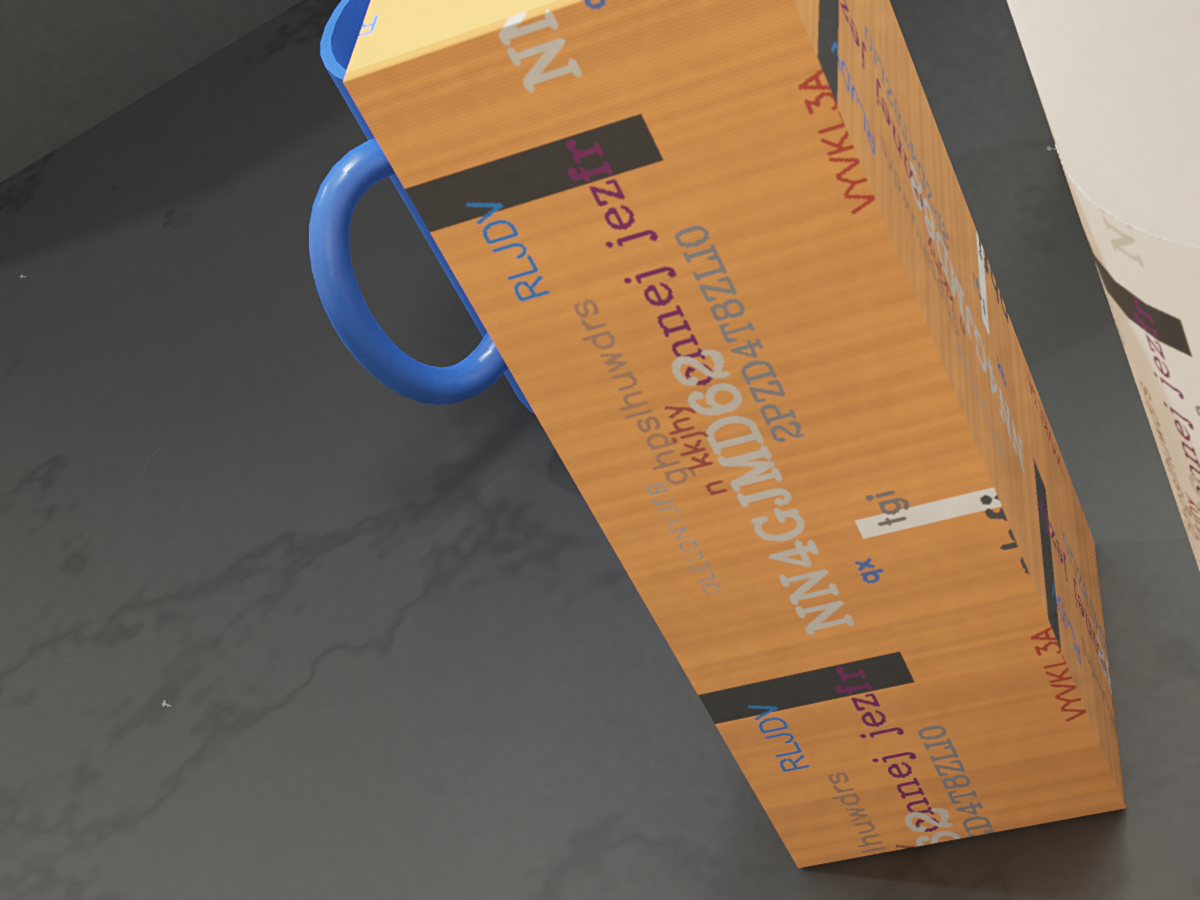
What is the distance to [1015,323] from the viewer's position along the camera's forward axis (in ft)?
1.704

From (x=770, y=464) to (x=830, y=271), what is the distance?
41 mm

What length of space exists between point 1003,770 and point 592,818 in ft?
0.331

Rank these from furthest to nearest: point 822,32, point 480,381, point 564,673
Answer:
point 480,381, point 564,673, point 822,32

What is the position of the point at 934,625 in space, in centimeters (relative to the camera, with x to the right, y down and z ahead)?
(6.0, 3.1, 37.0)

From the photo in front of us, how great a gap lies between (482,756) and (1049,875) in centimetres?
14.4

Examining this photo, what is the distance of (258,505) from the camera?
599mm

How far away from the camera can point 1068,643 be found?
38.2cm

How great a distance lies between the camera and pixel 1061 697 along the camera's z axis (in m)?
0.380

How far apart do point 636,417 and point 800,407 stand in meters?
0.027

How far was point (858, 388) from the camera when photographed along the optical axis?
33.6cm

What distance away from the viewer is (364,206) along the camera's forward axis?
70.5 cm

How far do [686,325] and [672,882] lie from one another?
0.493 ft

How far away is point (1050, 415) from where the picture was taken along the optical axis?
49.0 cm

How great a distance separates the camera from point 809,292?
32.4cm

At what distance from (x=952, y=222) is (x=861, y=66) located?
0.057 m

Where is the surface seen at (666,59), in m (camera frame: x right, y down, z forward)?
(0.010, -0.056, 0.298)

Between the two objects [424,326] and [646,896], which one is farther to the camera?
[424,326]

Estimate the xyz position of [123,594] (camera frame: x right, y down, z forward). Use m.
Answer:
(-0.136, 0.041, 0.594)

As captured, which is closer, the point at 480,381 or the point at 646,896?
the point at 646,896

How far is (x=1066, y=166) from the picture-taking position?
0.288 metres

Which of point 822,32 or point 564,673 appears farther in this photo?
point 564,673

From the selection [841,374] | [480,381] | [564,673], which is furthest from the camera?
[480,381]
